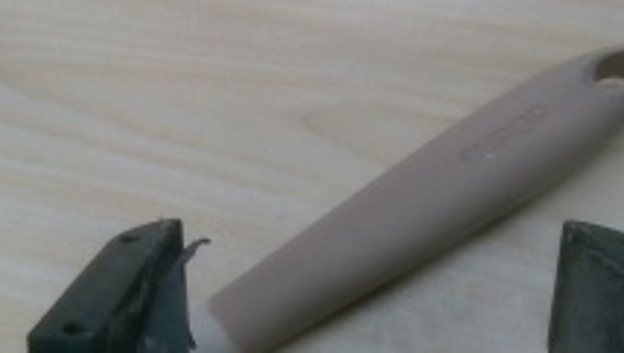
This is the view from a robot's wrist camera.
distance camera to pixel (x=278, y=141) (inches) = 6.6
pixel (x=619, y=156) camera depth (inches) = 6.3
pixel (x=339, y=147) depth (inches) = 6.5
nearest to cam (pixel (x=252, y=299)|pixel (x=4, y=86)) = pixel (x=252, y=299)
pixel (x=377, y=191) depth (from camera) (inches) = 6.0
